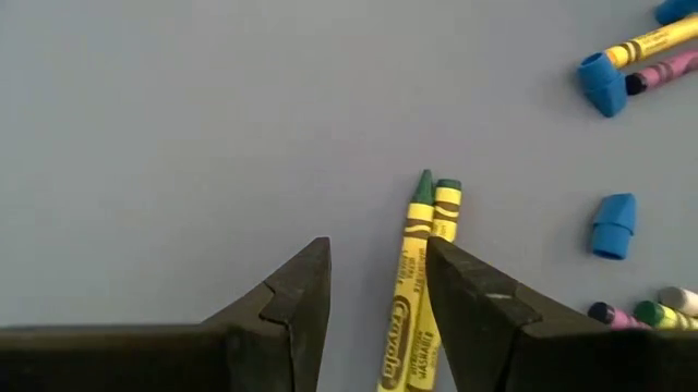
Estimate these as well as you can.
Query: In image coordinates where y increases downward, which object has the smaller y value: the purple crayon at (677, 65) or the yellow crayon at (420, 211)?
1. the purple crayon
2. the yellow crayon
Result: 1
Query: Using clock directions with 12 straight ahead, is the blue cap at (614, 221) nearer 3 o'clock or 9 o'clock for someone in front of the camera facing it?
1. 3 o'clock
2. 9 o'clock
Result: 2
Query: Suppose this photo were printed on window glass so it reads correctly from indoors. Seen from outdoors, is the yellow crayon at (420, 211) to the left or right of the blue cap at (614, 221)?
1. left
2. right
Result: 2
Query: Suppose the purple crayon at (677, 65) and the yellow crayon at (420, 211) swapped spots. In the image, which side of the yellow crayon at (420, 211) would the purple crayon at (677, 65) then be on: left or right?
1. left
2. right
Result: 1
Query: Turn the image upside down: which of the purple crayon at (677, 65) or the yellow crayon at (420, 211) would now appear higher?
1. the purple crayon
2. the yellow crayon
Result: 2
